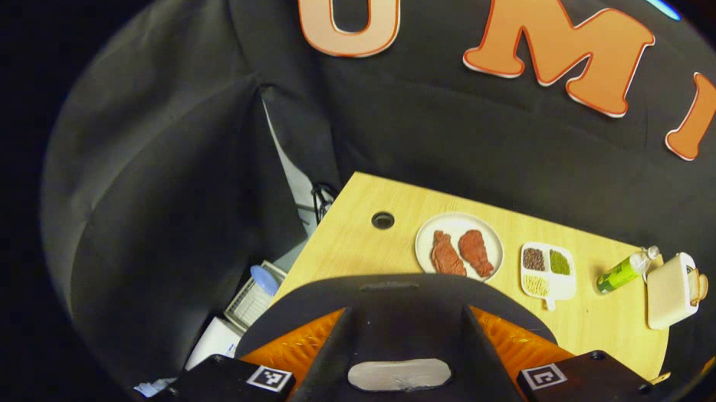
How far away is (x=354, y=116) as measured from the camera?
2.140 feet

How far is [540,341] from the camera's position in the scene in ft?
0.231

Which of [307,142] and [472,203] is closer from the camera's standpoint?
[472,203]

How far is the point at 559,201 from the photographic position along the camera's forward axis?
47.5 cm

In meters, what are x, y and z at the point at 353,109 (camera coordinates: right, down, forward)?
(-0.019, -0.283, 0.632)

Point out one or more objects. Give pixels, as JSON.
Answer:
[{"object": "rice cooker", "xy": [395, 354]}]

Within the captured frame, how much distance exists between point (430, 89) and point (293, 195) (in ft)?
3.081

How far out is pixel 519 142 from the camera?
441mm

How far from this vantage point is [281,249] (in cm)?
130.1

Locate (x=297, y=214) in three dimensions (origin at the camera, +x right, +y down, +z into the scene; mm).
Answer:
(-342, 85, 1356)

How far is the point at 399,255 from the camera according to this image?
535mm

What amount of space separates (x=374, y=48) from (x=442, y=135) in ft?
0.952

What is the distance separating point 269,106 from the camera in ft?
2.530

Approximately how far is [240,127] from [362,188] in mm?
470

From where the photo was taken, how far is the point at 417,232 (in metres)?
0.575

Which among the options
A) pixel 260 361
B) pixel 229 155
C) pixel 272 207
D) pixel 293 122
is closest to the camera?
pixel 260 361

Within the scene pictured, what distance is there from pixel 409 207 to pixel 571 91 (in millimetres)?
508

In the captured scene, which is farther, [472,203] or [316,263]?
[472,203]
